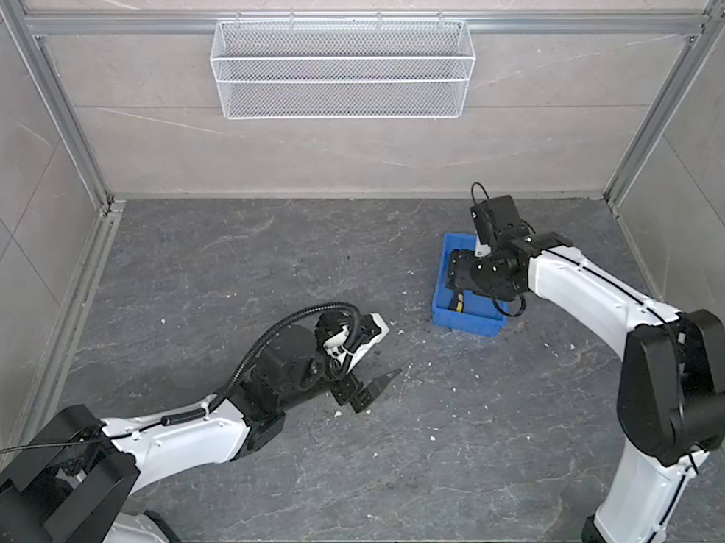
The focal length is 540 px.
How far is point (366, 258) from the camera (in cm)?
112.2
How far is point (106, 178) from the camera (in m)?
1.236
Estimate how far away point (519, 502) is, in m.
0.821
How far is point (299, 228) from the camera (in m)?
1.191
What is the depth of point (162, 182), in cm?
124.1
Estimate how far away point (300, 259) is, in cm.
111.9
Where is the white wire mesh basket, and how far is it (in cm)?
(257, 79), 95.9 cm
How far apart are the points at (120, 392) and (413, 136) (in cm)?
76.8
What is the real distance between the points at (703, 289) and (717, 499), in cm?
36.3
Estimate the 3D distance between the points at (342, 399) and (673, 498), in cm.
39.9
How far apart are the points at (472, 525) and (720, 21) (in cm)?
93.4
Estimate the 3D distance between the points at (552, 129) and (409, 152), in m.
0.302
